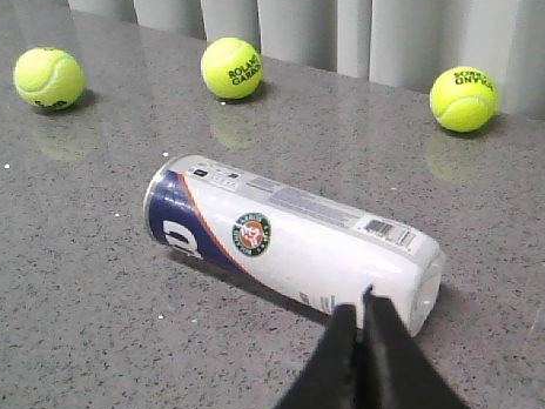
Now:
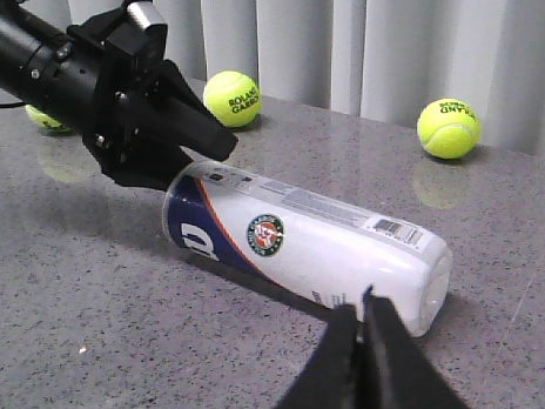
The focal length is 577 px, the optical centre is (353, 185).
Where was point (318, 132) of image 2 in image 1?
[325, 101]
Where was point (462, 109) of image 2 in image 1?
[478, 80]
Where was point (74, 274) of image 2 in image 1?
[74, 283]
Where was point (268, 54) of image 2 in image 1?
[269, 14]
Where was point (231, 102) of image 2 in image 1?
[231, 74]
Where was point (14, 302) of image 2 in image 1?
[14, 318]
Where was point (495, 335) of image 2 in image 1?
[513, 348]
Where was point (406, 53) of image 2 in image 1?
[418, 14]
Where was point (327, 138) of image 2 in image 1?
[334, 109]
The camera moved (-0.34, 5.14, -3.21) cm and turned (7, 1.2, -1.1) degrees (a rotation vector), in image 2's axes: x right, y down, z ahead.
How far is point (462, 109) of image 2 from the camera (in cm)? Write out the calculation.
Same point in image 1: (478, 80)
Lens distortion: small
Without the rotation = (478, 80) rotated by (-7, -1.2, 1.1) degrees = (465, 154)
Shift in y = 154 - 109 = 45 px
Pixels from centre = 154 - 185 = -31 px
Depth = (focal length * move down - pixels from centre * move ahead) / shift = (577 * 5.14 - (-31) * (-3.21)) / 45 = (2965.78 - 99.51) / 45 = 2866.27 / 45 = 63.7 cm
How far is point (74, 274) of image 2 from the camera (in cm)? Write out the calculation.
Same point in image 1: (74, 283)
Lens distortion: small
Without the rotation = (74, 283) rotated by (-7, -1.2, 1.1) degrees = (48, 353)
Shift in y = 353 - 274 = 79 px
Pixels from centre = 353 - 185 = 168 px
Depth = (focal length * move down - pixels from centre * move ahead) / shift = (577 * 5.14 - 168 * (-3.21)) / 79 = (2965.78 - (-539.28)) / 79 = 3505.06 / 79 = 44.4 cm
